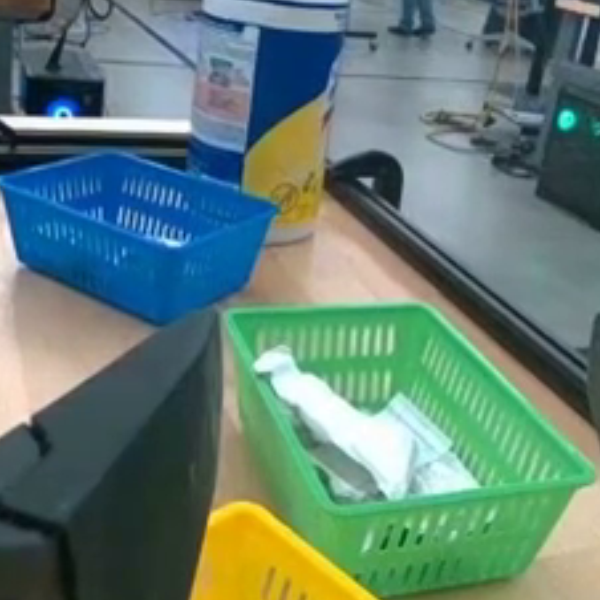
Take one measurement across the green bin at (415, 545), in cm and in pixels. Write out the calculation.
Physical size ≈ 16.8 cm
Edges: (254, 308), (519, 572)
Size in the image = √((519 - 254)² + (572 - 308)²) = 374 px
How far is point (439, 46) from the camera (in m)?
4.583
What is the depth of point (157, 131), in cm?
82.7
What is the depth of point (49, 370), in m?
0.465
